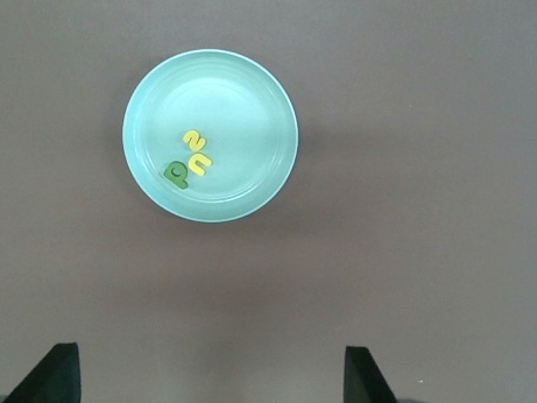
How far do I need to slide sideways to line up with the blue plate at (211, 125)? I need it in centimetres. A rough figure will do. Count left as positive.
3
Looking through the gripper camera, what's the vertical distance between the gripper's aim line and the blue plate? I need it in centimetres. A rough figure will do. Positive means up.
10
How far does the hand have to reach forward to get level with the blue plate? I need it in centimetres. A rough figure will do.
38
